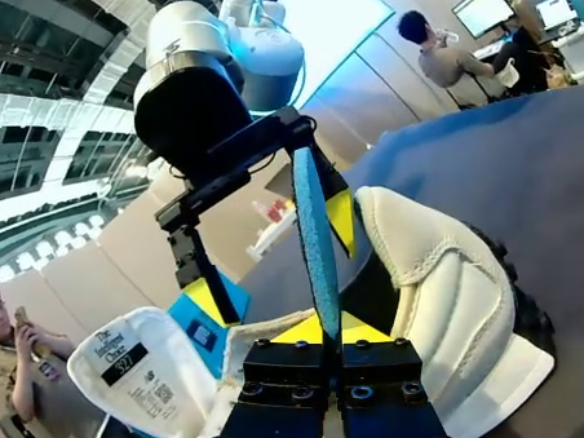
So how far away from us is the spot at pixel x=221, y=69 in this picture in m?
Answer: 0.15
What's the camera depth reading for the spot at pixel x=451, y=319 in m?
Answer: 0.08
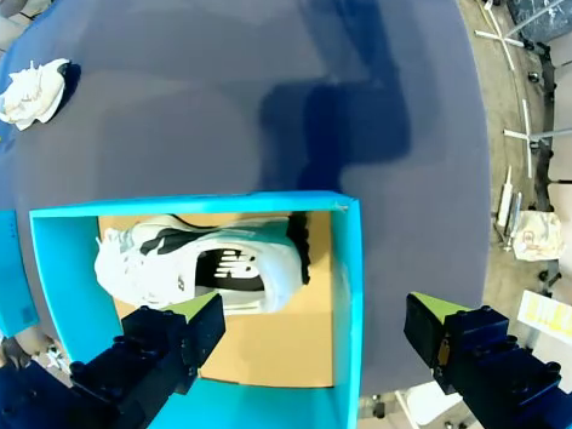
So how far away from us is the spot at pixel x=125, y=273 in this picture in m?
Answer: 0.25
What's the camera depth reading for the spot at pixel x=280, y=50 in m?
Answer: 0.28
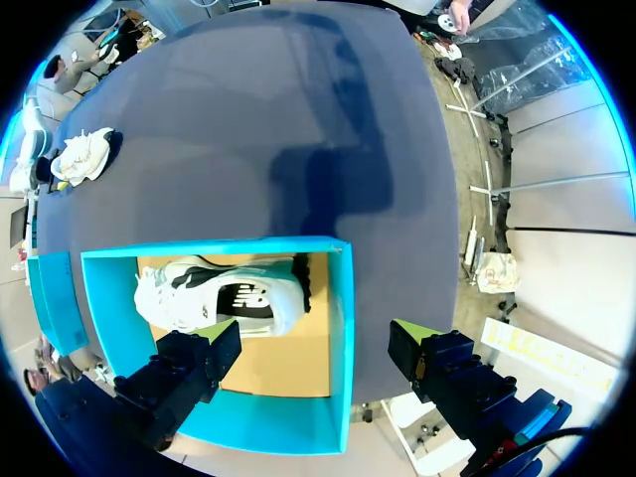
So how far away from us is the spot at pixel x=278, y=148 in this picture in m?
Answer: 0.30
What's the camera depth reading for the spot at pixel x=249, y=327 in m?
Answer: 0.22
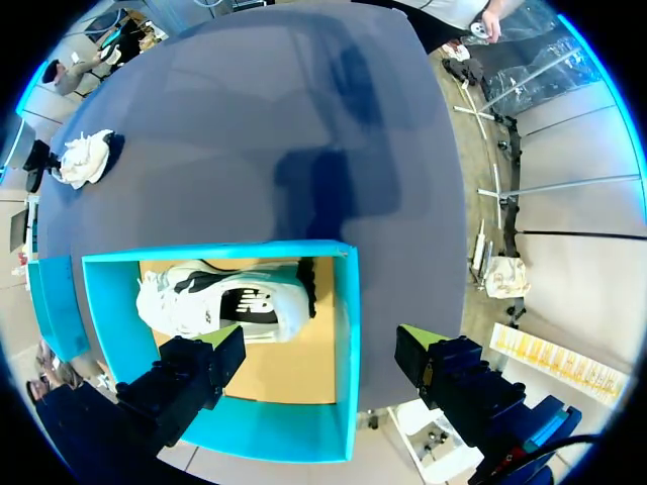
So how far away from us is the spot at pixel x=384, y=164 in this picture in m?
Answer: 0.30
What's the camera depth reading for the spot at pixel x=306, y=378 in m?
Answer: 0.31
